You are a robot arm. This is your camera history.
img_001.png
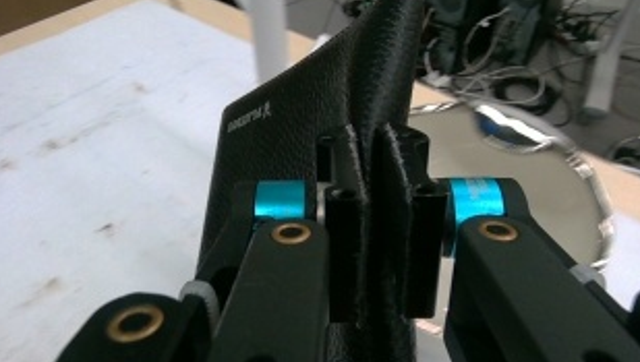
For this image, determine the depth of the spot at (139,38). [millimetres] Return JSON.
{"estimate_mm": 521}
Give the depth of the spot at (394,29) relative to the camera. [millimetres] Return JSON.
{"estimate_mm": 127}
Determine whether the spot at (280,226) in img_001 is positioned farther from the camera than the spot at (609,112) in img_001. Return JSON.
{"estimate": false}
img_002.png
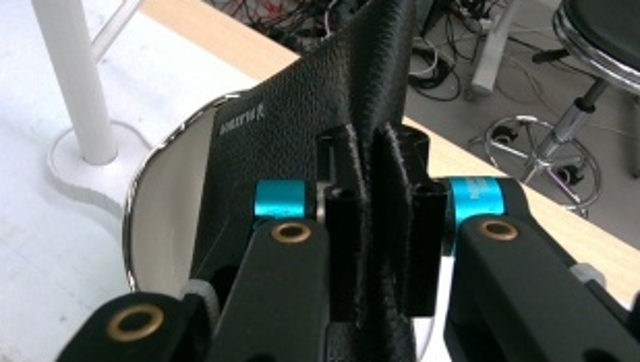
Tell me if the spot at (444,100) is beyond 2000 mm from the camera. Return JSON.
{"estimate": false}
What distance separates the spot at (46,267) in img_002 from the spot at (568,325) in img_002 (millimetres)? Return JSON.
{"estimate_mm": 258}
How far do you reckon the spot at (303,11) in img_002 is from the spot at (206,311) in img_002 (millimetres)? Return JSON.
{"estimate_mm": 1631}
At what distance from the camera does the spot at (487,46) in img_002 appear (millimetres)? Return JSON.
{"estimate_mm": 1571}
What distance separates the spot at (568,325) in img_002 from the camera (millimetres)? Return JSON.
{"estimate_mm": 54}
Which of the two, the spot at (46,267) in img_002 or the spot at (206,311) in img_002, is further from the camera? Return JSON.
{"estimate": "spot at (46,267) in img_002"}
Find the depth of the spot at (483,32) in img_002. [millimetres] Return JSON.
{"estimate_mm": 1699}
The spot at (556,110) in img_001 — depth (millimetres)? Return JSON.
{"estimate_mm": 1441}
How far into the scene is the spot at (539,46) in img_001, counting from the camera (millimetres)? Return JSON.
{"estimate_mm": 1646}
